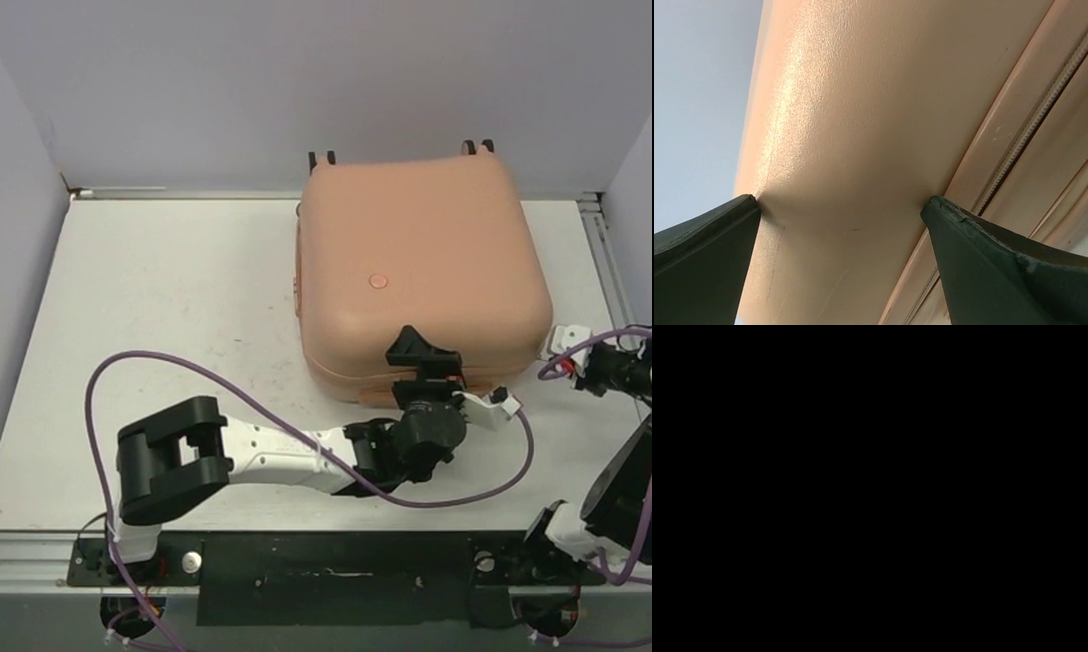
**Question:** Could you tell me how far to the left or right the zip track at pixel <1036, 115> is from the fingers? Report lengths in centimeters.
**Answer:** To line the gripper up with the zip track at pixel <1036, 115>, it needs to move 9.5 centimeters to the right.

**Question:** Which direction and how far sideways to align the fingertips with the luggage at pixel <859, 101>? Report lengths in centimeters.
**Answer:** With respect to the gripper tips, the lateral displacement of the luggage at pixel <859, 101> is 0.7 centimeters to the right.

